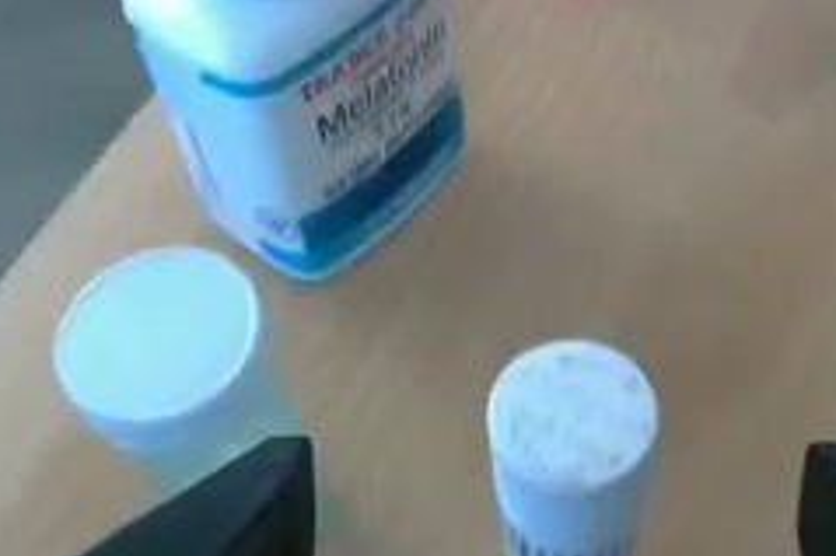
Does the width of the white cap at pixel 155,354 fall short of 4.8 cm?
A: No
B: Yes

B

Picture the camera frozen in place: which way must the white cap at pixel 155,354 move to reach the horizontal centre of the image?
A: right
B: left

A

